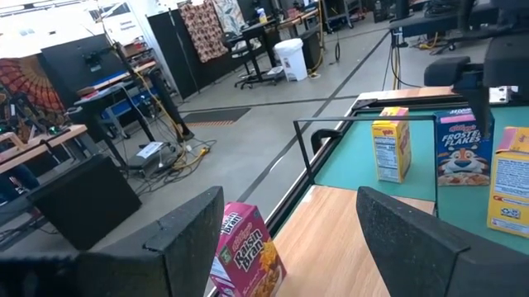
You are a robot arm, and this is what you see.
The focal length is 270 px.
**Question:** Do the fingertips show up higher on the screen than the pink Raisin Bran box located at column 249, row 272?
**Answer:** Yes

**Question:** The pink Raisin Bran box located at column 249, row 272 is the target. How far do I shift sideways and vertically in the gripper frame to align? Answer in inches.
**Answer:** Left 1.2 inches / down 6.5 inches

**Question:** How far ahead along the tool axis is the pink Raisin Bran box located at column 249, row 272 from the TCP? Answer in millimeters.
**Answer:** 129 millimeters

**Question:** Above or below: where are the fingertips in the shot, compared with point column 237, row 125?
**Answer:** Below

